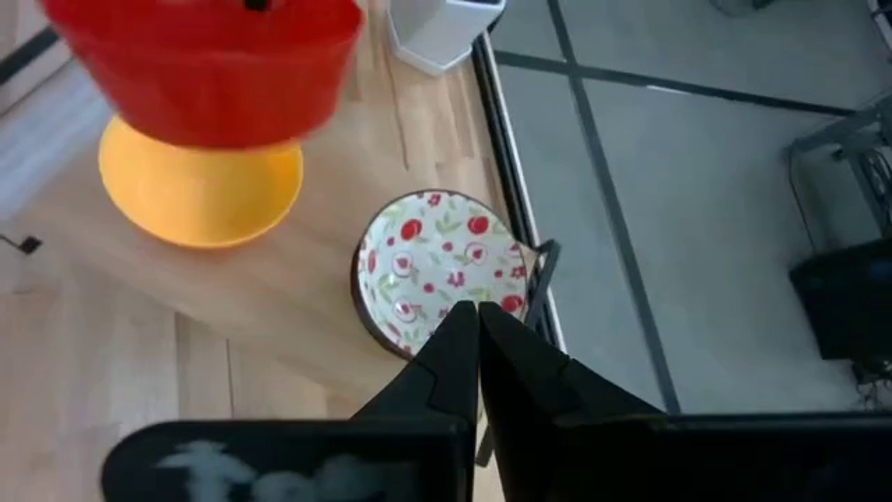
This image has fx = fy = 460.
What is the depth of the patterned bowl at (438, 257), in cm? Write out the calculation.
Actual size ≈ 12.2 cm
Edges: (354, 295), (513, 238)
Size in the image = √((513 − 354)² + (295 − 238)²) = 169 px
Depth = focal length × actual size ÷ size in the image = 460 × 12.2 ÷ 169 = 33.2 cm
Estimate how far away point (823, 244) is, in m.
2.42
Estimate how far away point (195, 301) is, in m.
0.31
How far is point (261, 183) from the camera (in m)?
0.33
